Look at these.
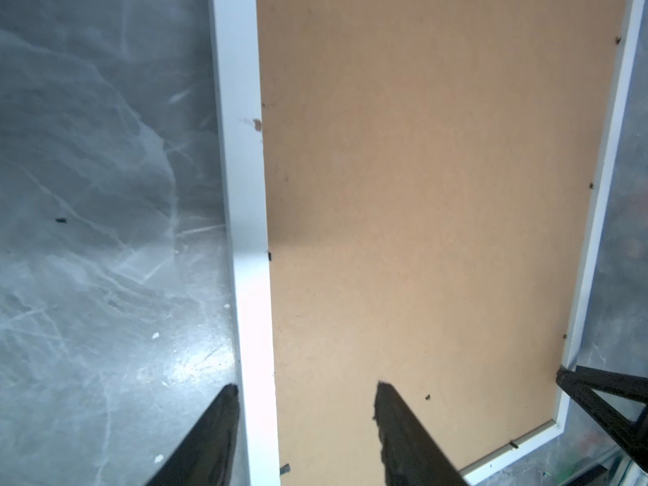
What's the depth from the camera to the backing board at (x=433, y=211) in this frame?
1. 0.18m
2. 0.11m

1. 0.18m

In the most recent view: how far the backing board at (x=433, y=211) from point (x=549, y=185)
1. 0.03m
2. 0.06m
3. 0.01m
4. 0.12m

4. 0.12m

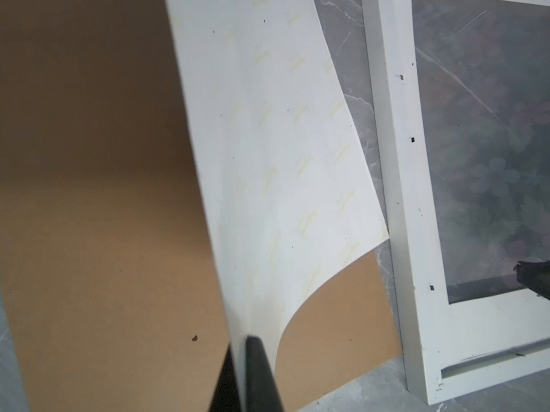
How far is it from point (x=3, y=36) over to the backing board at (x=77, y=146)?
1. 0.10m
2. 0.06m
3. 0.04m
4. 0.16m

1. 0.10m

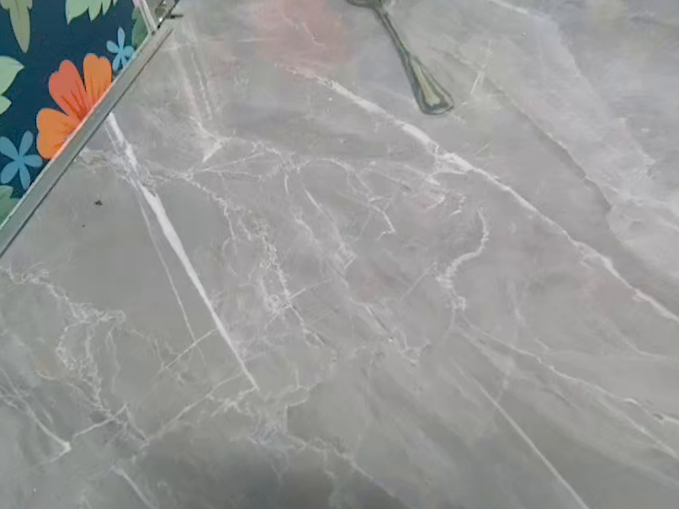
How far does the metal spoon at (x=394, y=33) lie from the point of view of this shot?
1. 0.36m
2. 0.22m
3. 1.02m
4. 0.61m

1. 0.36m

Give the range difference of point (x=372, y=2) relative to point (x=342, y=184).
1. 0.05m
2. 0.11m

2. 0.11m

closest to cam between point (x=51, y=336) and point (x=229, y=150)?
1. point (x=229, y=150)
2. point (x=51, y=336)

2. point (x=51, y=336)

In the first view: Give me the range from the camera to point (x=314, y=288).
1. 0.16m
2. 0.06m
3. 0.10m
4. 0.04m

1. 0.16m

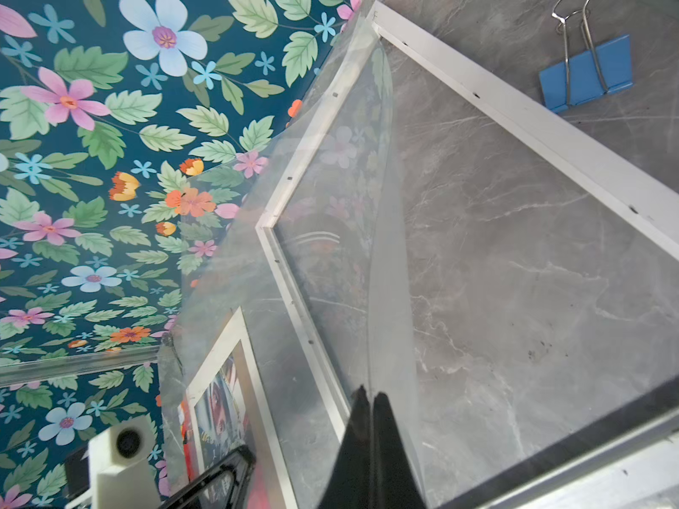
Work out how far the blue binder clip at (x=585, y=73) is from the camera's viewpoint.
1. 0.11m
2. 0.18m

2. 0.18m

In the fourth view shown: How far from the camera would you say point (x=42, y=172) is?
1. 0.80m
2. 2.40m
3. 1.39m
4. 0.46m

4. 0.46m

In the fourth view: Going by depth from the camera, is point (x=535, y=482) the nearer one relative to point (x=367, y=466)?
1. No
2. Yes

1. No

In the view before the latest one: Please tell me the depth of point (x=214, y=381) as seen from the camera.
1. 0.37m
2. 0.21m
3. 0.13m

2. 0.21m

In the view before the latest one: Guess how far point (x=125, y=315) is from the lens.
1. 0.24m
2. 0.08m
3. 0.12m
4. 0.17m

1. 0.24m

